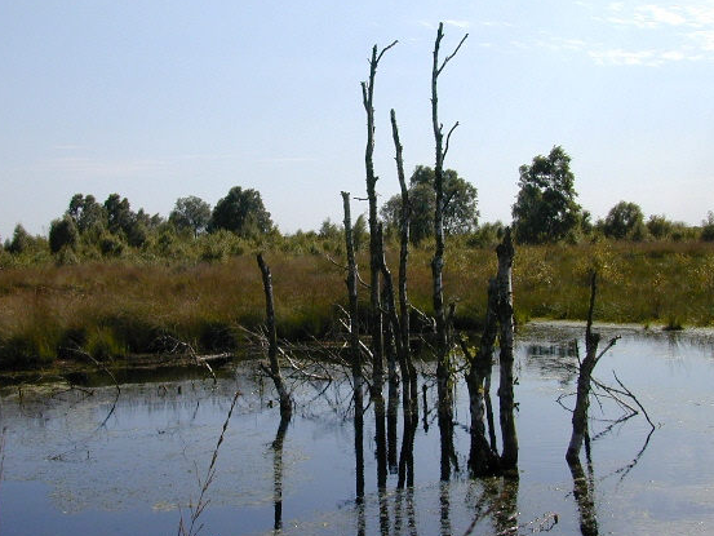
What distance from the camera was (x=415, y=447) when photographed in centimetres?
932

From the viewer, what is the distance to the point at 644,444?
8.98 m

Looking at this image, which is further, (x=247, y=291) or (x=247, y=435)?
(x=247, y=291)

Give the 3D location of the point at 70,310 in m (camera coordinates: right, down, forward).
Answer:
(-4.97, 0.74, 15.98)

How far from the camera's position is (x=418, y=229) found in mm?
35928

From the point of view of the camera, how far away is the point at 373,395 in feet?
34.9

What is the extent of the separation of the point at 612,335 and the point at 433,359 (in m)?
4.55

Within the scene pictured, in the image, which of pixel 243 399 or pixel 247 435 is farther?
pixel 243 399

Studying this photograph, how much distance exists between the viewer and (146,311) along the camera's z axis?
1618 cm

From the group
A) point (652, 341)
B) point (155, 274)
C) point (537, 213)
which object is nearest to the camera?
point (652, 341)

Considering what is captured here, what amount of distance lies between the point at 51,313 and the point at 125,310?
1242mm

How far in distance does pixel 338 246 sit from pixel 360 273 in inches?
380

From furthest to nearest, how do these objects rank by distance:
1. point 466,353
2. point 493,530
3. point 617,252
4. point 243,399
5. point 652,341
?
point 617,252
point 652,341
point 243,399
point 466,353
point 493,530

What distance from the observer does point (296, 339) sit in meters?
16.5

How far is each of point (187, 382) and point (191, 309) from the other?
3281 mm

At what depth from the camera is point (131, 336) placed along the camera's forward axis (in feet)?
51.9

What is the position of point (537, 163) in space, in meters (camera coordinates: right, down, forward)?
(9.08, -5.25, 45.95)

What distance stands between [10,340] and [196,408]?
5035mm

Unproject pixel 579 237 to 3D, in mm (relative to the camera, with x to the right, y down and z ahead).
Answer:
(8821, -1231, 36261)

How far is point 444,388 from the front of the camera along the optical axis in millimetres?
9369

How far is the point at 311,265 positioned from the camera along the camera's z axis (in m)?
23.4

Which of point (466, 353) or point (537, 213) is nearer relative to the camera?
point (466, 353)

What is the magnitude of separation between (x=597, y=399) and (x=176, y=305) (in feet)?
28.3
